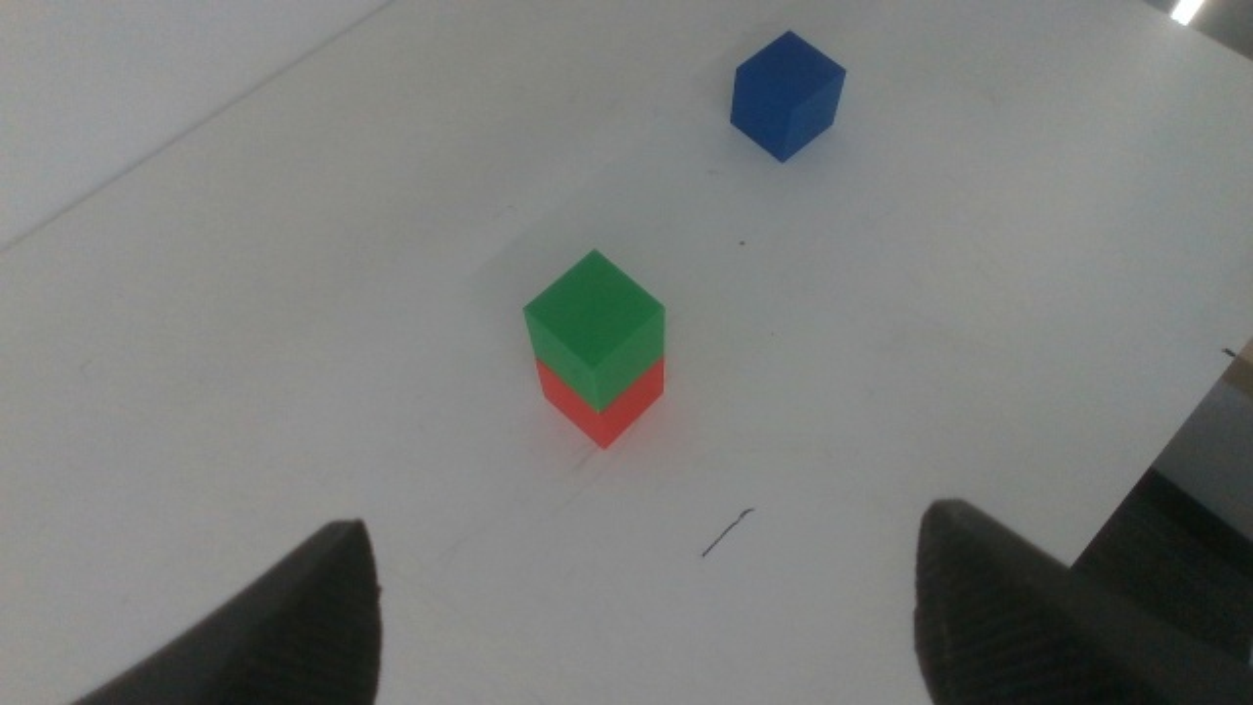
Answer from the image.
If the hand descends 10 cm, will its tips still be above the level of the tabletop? yes
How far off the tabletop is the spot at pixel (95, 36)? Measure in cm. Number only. 11.9
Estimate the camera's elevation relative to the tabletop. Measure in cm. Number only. 46.6
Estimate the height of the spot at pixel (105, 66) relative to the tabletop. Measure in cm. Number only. 10.0
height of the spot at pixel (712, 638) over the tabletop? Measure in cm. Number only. 0.0
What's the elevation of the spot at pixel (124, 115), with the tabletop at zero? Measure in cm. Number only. 6.1
